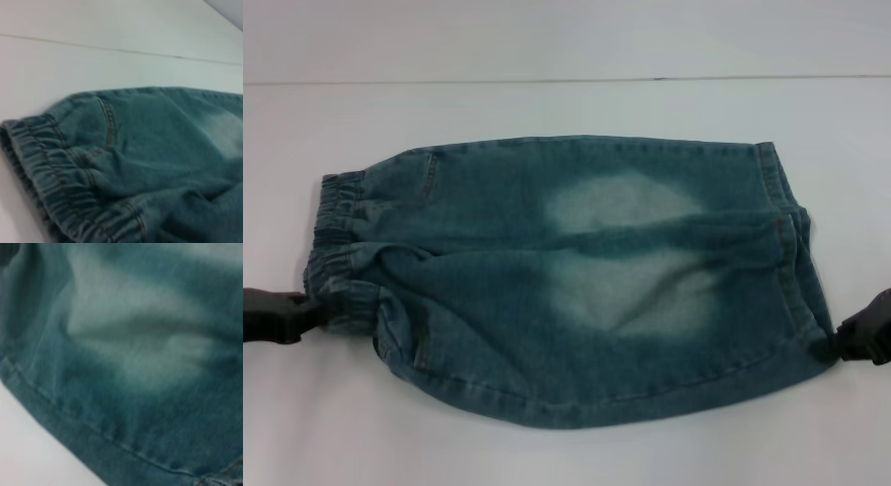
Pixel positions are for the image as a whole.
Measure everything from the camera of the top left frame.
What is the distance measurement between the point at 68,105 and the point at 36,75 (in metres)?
0.085

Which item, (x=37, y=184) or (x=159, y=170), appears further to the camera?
(x=159, y=170)

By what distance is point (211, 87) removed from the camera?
20.84 inches

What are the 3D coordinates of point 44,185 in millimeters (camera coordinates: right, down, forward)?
(-51, 42, 208)

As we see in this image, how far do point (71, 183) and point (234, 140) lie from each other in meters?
0.267

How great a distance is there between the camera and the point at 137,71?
17.98 inches

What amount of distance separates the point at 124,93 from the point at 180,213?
0.165 metres

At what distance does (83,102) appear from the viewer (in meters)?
0.294

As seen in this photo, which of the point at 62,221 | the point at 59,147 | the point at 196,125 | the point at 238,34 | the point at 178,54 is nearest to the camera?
the point at 62,221

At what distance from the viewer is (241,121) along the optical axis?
17.97 inches

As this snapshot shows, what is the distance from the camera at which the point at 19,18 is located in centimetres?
42.7

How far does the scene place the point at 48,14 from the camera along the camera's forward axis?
471 millimetres

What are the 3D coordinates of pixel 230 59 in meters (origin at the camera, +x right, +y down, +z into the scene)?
(0.248, -0.141, 0.701)

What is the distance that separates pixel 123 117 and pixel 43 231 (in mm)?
147

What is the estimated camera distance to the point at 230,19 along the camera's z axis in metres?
1.017

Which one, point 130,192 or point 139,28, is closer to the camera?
point 130,192

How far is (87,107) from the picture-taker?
0.291 m

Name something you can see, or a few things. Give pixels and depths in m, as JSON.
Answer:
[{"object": "gathered waist", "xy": [61, 187], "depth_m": 0.210}]
